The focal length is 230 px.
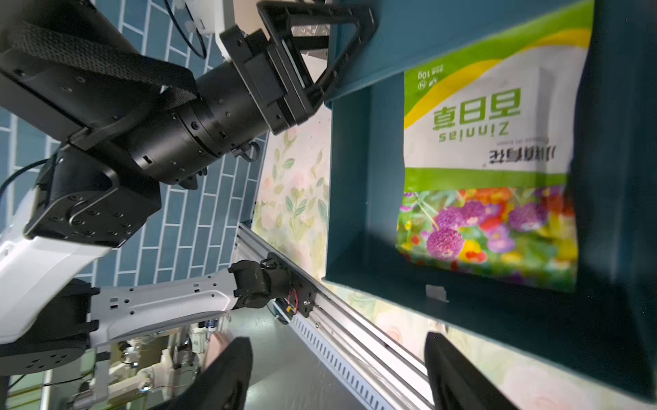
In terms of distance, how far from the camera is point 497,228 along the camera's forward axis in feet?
0.533

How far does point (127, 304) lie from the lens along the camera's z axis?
1.105 ft

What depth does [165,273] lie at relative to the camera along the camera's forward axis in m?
0.677

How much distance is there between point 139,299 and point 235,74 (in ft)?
1.180

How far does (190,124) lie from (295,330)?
0.495 m

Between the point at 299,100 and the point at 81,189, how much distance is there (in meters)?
0.168

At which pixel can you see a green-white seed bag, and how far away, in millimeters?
[490, 141], 165 millimeters

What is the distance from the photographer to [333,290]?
0.475m

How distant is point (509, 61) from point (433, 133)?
0.204 ft

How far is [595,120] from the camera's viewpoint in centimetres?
14.1

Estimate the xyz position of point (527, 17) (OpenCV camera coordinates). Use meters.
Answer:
(0.091, -0.085, 0.107)

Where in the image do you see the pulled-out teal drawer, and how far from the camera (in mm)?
(355, 177), 233 mm

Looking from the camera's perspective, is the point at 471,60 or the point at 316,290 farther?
the point at 316,290

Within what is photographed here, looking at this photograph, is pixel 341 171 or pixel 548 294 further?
pixel 341 171

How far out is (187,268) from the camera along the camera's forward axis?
2.344 ft

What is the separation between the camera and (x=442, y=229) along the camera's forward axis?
188mm

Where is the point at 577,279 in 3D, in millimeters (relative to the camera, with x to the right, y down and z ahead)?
(154, 39, 144)

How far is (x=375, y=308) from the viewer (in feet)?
1.339

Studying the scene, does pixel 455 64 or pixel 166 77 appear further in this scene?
pixel 455 64
